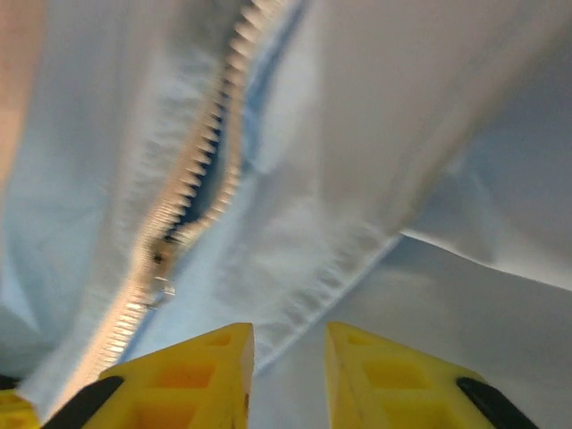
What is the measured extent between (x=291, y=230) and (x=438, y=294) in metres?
0.05

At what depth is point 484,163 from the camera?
0.09m

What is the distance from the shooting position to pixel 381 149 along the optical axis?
0.10 meters

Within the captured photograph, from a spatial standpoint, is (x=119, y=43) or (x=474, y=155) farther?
(x=119, y=43)

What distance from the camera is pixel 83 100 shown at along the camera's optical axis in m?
0.17

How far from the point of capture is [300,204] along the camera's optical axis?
115 millimetres

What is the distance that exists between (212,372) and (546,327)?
8.7cm

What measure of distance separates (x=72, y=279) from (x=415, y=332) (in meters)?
0.19

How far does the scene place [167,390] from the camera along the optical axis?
0.06m

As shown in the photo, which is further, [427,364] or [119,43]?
[119,43]

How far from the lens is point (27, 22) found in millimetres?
202

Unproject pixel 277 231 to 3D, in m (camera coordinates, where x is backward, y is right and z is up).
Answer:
(-0.121, -0.002, -0.006)

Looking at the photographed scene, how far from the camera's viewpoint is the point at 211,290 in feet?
0.47

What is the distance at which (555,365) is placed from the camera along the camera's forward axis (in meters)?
0.09

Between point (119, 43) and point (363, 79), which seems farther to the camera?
point (119, 43)

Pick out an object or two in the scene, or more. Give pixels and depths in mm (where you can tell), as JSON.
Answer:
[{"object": "zipper slider", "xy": [161, 259], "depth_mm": 127}, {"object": "teeth", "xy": [210, 143]}]

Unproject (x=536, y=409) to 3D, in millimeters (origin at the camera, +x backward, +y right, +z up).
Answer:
(-95, 69, -53)

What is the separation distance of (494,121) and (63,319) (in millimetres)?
249
